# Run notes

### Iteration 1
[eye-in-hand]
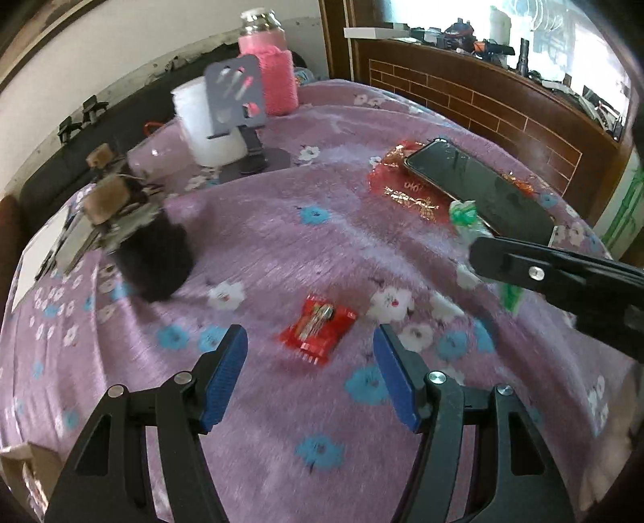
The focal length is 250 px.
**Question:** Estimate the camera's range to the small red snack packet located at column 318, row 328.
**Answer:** That's 129 mm.

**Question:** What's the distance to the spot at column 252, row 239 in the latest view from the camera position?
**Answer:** It's 178 mm away.

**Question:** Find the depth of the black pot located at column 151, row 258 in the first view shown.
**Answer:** Close to 143 mm.


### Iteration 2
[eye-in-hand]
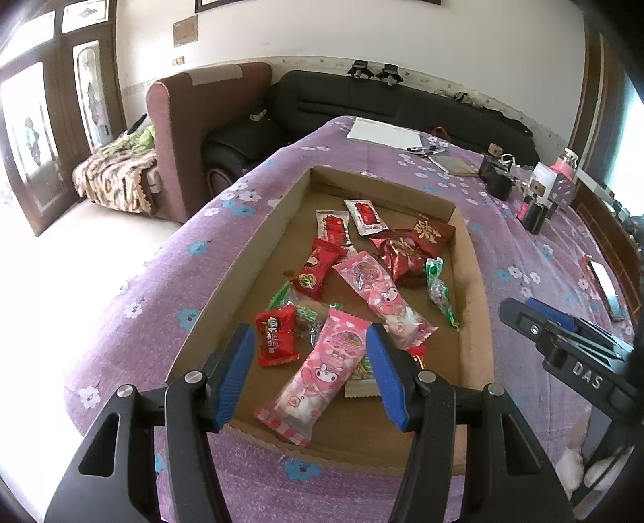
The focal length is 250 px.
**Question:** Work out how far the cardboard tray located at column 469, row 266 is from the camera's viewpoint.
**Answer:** 216 mm, roughly.

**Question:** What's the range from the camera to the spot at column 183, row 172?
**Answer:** Somewhere near 1158 mm.


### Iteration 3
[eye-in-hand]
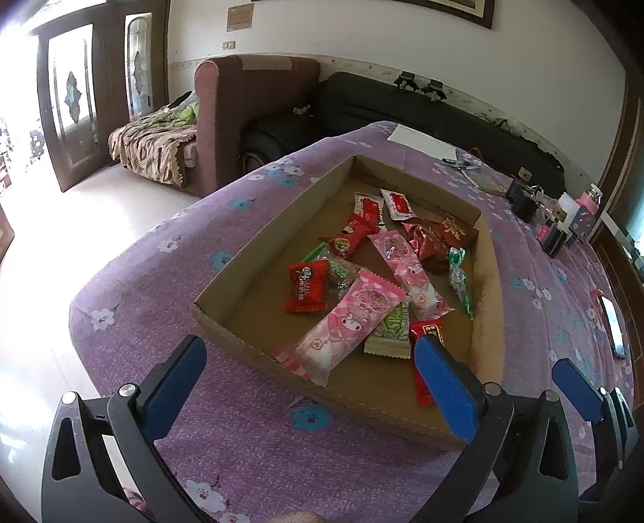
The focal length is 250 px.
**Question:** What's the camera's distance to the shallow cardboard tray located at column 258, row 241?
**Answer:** Somewhere near 186 mm.

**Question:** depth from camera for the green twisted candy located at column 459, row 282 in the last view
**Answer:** Roughly 202 mm.

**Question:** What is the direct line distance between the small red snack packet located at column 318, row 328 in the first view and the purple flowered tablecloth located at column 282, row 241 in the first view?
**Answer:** ~70 mm

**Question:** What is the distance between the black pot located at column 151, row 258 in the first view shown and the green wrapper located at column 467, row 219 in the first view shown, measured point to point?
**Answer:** They're about 193 mm apart.

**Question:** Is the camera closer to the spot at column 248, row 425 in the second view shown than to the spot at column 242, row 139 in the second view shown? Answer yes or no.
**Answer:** Yes.

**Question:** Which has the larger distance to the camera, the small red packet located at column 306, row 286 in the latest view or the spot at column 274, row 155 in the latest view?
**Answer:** The spot at column 274, row 155 in the latest view, I'd say.

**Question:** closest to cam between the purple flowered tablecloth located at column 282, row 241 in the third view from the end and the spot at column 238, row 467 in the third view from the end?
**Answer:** The spot at column 238, row 467 in the third view from the end is the nearer one.

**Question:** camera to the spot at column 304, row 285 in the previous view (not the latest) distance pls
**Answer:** Around 202 mm.

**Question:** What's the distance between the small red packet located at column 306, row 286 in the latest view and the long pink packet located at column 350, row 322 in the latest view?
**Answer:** It comes to 43 mm.

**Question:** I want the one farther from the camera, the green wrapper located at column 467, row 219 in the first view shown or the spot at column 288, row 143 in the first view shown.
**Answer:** I'd go with the spot at column 288, row 143 in the first view shown.

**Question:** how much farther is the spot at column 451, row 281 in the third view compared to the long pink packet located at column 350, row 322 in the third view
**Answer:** About 49 mm.

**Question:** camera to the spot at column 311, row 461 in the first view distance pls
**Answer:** About 97 mm.

